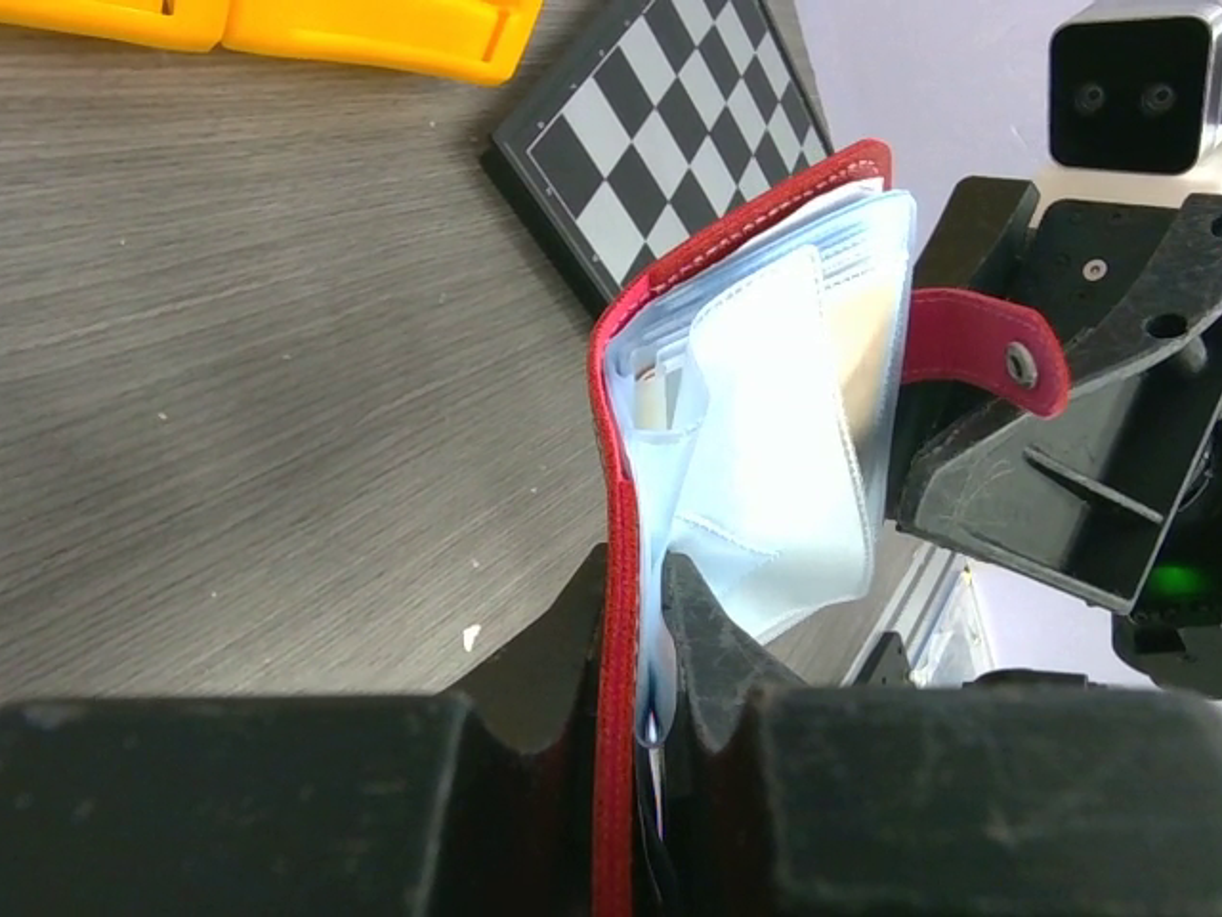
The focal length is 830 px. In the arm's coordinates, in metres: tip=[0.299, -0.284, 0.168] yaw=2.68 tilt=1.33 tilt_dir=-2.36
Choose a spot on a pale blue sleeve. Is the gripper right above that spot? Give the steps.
Pale blue sleeve: pixel (778, 461)
Spot straight below the gripper: (226, 618)
Offset right in the image ≈ 0.010 m
Offset up in the image ≈ 0.016 m
Image right, in the arm's axes = (cos(yaw), sin(yaw)) = (cos(2.68), sin(2.68)) = (-0.895, 0.445)
Image up, in the arm's axes = (-sin(yaw), cos(yaw)) = (-0.445, -0.895)
Move = offset right · image right + offset up · image up = 0.010 · (-0.895, 0.445) + 0.016 · (-0.445, -0.895) = (-0.016, -0.010) m
Goal = tip + move = (0.299, -0.284) + (-0.016, -0.010) = (0.283, -0.294) m
Distance to move = √((-0.016)² + (-0.010)²) = 0.019 m
Lined up (within 0.02 m)? 0.019 < 0.02, so yes
